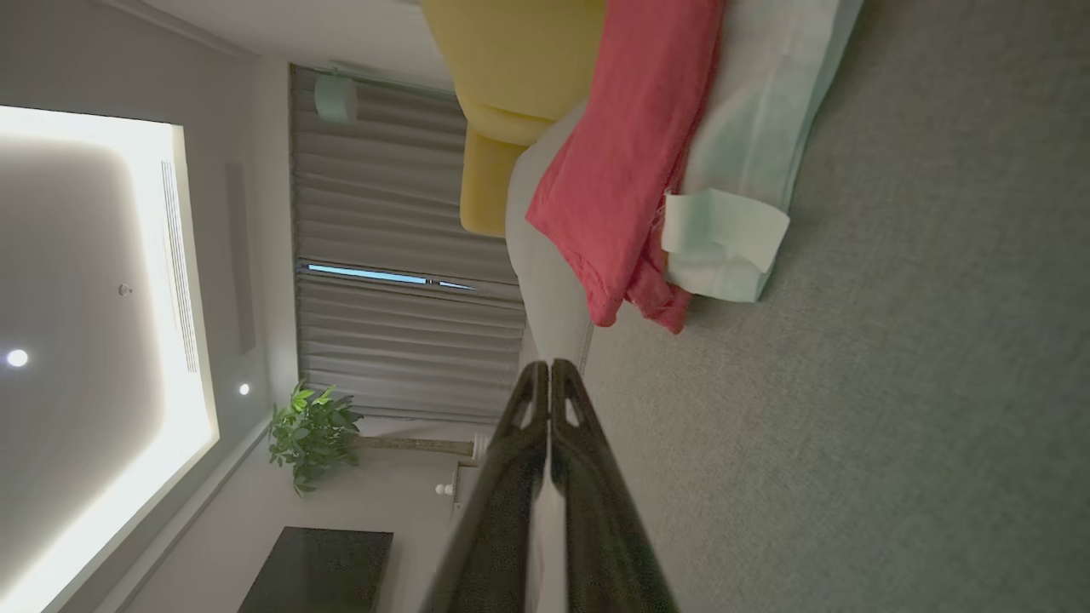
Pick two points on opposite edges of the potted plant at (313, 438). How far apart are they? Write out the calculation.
True size: about 73.9 cm
Edge pixels: (310, 490), (317, 395)
Apparent size = sqrt((317 - 310)^2 + (490 - 395)^2) = 95 px
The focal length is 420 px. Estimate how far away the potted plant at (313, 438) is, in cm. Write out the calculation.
Distance = focal length * true size / apparent size = 420 * 73.9 / 95 = 326.7 cm
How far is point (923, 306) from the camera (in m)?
0.11
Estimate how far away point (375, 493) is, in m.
3.25
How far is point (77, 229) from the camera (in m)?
1.77
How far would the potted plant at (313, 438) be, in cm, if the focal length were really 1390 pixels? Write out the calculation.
Distance = focal length * true size / apparent size = 1390 * 73.9 / 95 = 1081.3 cm
